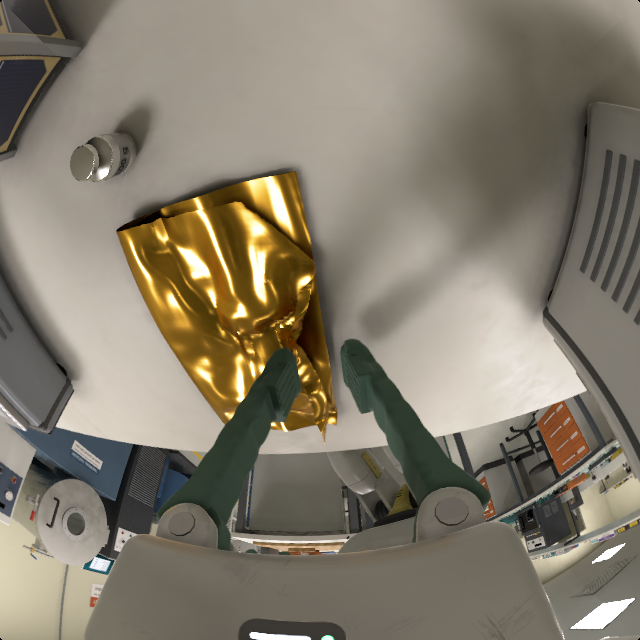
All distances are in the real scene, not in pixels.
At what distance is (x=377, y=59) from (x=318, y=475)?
1798 mm

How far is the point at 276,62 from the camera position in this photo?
0.279ft

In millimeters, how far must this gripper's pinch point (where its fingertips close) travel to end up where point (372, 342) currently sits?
45

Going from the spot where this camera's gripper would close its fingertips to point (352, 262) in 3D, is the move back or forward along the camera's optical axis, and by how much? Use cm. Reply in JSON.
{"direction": "back", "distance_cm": 2.0}

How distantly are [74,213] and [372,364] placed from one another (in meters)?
0.216

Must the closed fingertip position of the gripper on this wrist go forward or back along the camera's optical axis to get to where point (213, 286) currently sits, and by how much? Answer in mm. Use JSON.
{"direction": "back", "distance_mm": 19}

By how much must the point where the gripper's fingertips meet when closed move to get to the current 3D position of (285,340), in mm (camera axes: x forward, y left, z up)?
(3, 23, 17)

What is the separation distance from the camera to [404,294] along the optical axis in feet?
0.555

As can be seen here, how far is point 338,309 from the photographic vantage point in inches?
6.90

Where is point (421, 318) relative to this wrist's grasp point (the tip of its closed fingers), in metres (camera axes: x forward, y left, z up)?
(0.008, -0.071, 0.032)

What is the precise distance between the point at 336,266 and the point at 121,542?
2.459 meters

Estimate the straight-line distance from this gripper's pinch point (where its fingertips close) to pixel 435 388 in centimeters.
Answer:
12.9

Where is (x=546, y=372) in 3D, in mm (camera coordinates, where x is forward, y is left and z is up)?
(239, -267, -62)

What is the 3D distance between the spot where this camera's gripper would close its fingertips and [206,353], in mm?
83

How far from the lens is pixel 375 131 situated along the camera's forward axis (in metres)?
0.109

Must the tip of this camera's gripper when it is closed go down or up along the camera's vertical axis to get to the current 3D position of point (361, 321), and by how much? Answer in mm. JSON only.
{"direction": "up", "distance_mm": 30}

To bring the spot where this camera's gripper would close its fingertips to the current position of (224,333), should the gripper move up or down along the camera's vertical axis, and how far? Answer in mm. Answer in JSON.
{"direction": "up", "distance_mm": 21}

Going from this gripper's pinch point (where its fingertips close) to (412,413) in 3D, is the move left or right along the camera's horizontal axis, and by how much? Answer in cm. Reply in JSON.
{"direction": "right", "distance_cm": 3.7}

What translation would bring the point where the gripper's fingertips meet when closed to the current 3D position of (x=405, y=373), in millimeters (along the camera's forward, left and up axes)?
(44, -72, -14)

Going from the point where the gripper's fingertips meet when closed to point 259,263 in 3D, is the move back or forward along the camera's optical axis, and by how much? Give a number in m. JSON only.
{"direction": "back", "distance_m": 0.032}
